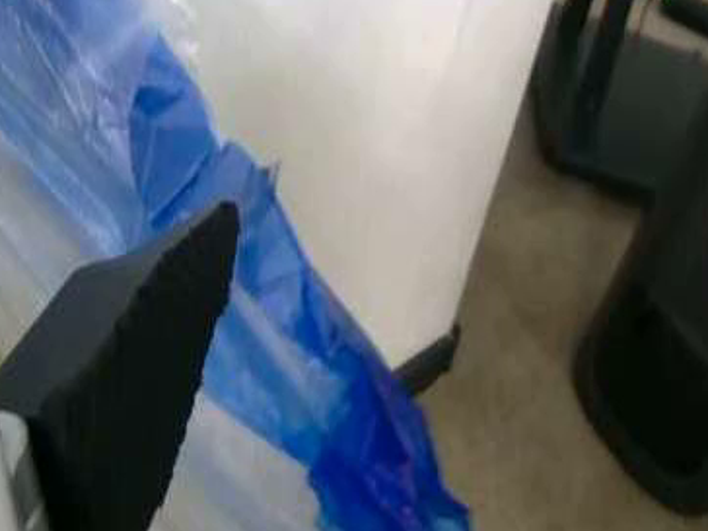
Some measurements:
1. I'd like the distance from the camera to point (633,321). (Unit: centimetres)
68.3 cm
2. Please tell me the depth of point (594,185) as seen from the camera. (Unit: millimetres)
974 mm
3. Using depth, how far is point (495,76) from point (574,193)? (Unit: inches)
22.4 in
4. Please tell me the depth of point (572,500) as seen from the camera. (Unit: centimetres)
69.2 cm
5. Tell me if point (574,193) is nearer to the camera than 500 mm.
nope
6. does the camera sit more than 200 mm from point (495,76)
yep
